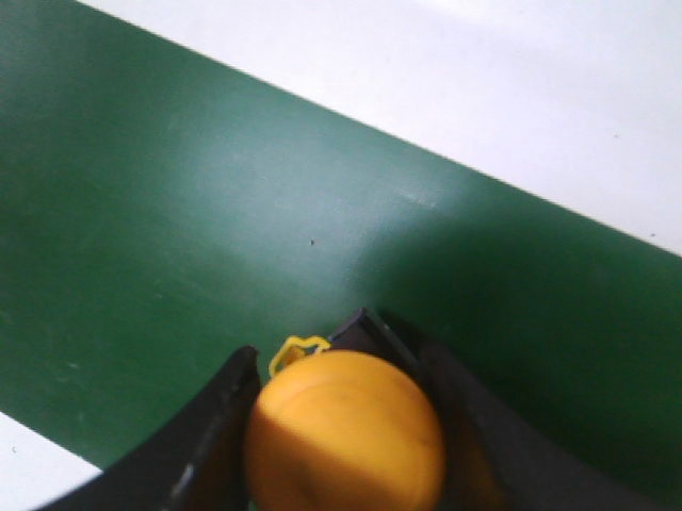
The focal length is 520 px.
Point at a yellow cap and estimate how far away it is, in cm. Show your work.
Position in the image: (344, 437)
Endpoints: (247, 430), (440, 430)
Apparent size = 440 − 247 = 193 px
Actual size ≈ 3.4 cm
Depth = focal length × actual size / apparent size = 520 × 3.4 / 193 = 9.2 cm
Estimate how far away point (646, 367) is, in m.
0.16
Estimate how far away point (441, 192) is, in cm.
16.9
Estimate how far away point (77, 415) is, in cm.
19.2
